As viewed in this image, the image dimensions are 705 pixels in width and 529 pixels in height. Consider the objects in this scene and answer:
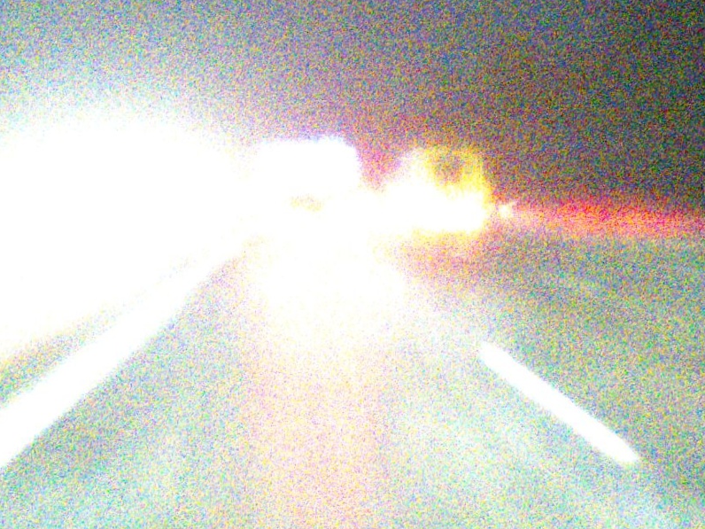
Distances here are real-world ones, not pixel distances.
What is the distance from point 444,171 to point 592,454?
6106 centimetres

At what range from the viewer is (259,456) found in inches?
342

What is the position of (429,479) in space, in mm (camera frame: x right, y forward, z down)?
(429, 7997, 1133)

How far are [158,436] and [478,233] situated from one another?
60984mm

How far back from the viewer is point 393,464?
8.50m

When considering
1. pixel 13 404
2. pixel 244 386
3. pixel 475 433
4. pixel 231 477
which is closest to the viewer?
pixel 231 477

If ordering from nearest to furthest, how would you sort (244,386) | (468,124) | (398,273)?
(244,386) → (398,273) → (468,124)

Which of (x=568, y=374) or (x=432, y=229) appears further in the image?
(x=432, y=229)

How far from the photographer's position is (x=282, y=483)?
7838 mm

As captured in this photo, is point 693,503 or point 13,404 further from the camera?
point 13,404

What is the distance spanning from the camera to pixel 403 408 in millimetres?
10851

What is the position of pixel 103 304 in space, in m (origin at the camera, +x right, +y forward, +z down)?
(-3.55, 20.39, 0.54)

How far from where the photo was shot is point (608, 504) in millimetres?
7481

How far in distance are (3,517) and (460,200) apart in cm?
6330

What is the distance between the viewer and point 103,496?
24.9ft

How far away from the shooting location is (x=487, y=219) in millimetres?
69787

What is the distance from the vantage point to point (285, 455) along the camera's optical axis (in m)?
8.72

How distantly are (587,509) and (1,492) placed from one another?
3.10 meters

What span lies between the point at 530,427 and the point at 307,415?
1.65 m

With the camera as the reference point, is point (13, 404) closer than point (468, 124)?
Yes

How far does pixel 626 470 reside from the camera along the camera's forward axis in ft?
27.6

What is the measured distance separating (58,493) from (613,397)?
5601 mm

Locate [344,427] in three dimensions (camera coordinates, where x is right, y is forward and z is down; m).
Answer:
(-0.06, 9.88, 1.07)
